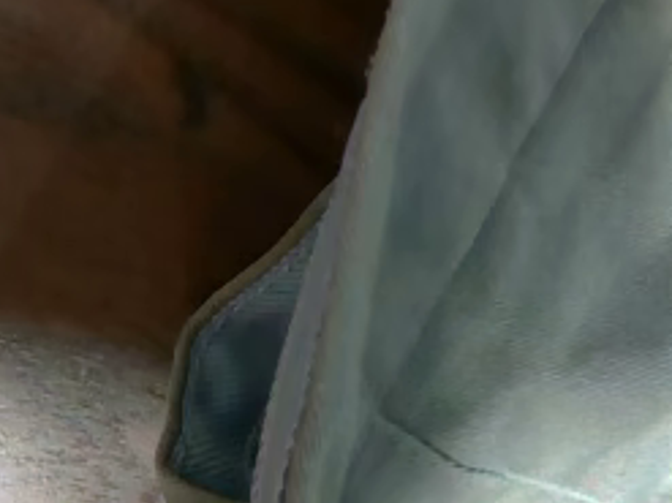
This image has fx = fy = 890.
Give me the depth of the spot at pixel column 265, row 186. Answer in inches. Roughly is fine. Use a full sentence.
The spot at pixel column 265, row 186 appears at a camera distance of 4 inches.

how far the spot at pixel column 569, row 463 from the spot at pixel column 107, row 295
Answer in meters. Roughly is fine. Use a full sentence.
Going straight from the spot at pixel column 569, row 463 to the spot at pixel column 107, row 295 covers 0.07 meters.

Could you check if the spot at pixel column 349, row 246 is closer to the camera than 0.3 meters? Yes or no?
yes

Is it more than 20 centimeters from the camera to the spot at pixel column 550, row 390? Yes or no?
no

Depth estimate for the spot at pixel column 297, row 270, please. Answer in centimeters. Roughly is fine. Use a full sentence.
From the lens, the spot at pixel column 297, row 270 is about 11 centimeters away.

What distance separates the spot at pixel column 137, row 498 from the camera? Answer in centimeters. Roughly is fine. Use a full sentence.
The depth of the spot at pixel column 137, row 498 is 12 centimeters.

